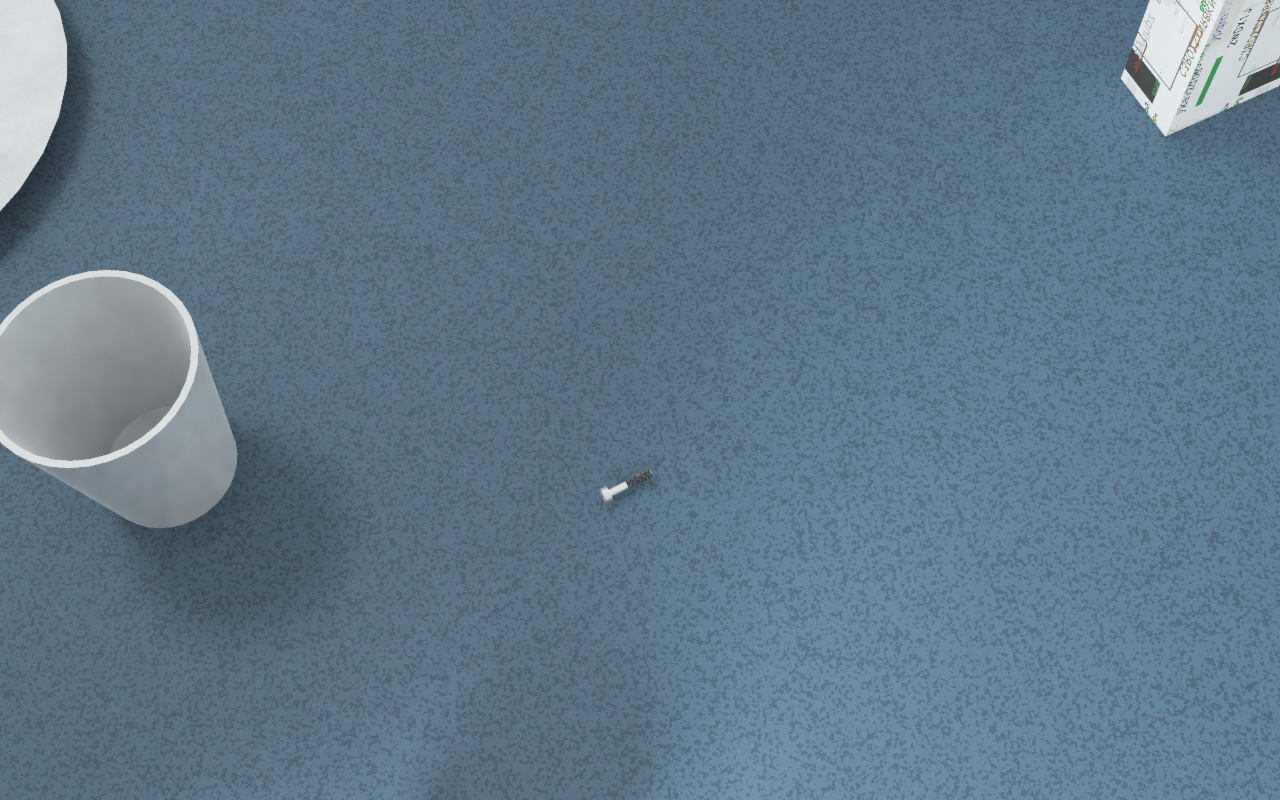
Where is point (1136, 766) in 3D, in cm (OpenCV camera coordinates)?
(20.2, 14.9, 62.6)

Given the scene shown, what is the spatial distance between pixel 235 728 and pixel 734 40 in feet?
1.37

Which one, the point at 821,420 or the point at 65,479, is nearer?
the point at 65,479

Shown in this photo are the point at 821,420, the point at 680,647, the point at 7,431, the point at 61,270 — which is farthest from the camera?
the point at 61,270

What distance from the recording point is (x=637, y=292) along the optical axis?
73.4 cm

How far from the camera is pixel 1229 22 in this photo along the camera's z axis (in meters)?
0.68

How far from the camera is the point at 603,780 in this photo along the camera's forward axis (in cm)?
63.5

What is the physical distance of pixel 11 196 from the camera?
2.473 feet

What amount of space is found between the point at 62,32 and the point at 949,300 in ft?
1.55

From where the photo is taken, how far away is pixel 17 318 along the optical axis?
0.63 m

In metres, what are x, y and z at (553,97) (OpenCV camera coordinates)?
(-0.044, -0.154, 0.785)

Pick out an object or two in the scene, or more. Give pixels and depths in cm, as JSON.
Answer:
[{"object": "bolt", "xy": [623, 486], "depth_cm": 68.5}]

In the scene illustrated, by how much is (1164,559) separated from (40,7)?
621 mm

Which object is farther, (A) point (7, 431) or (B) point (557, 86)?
(B) point (557, 86)

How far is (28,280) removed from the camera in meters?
0.75

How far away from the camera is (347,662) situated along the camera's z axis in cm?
66.2

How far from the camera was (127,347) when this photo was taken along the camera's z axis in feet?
2.22

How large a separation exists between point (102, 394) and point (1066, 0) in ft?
1.69
